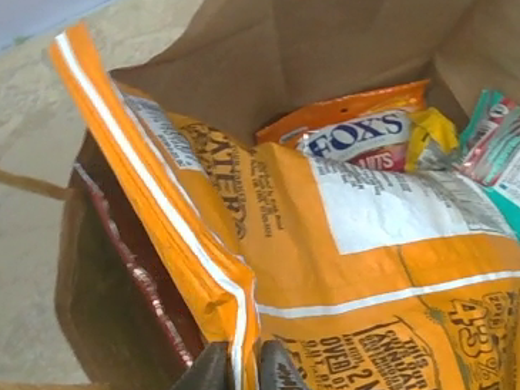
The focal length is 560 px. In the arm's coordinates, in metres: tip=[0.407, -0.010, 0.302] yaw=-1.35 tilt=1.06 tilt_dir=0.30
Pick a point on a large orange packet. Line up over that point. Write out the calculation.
Large orange packet: at (382, 328)
Where the gripper would land: (245, 352)
Offset right in the picture ~ 0.041 m
Offset up in the picture ~ 0.012 m
Picture right, in the arm's axes = (cos(yaw), sin(yaw)) = (cos(-1.35), sin(-1.35)) = (0.219, -0.976)
Picture up, in the arm's axes = (-sin(yaw), cos(yaw)) = (0.976, 0.219)
Move = offset right * picture right + offset up * picture up = 0.041 * (0.219, -0.976) + 0.012 * (0.976, 0.219) = (0.021, -0.037) m
Goal = tip + move = (0.407, -0.010) + (0.021, -0.037) = (0.428, -0.047) m
Length of the move = sqrt(0.021**2 + (-0.037)**2) = 0.043 m
Lined up to begin with (within 0.02 m)? 0.043 >= 0.02, so no
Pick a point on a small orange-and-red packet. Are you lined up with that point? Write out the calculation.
Small orange-and-red packet: at (362, 133)
Where the gripper would land: (245, 352)
Offset right in the picture ~ 0.043 m
Offset up in the picture ~ 0.168 m
Picture right, in the arm's axes = (cos(yaw), sin(yaw)) = (cos(-1.35), sin(-1.35)) = (0.219, -0.976)
Picture up, in the arm's axes = (-sin(yaw), cos(yaw)) = (0.976, 0.219)
Move = offset right * picture right + offset up * picture up = 0.043 * (0.219, -0.976) + 0.168 * (0.976, 0.219) = (0.173, -0.005) m
Goal = tip + move = (0.407, -0.010) + (0.173, -0.005) = (0.580, -0.015) m
Length of the move = sqrt(0.173**2 + (-0.005)**2) = 0.173 m
Lined up (within 0.02 m)? 0.173 >= 0.02, so no
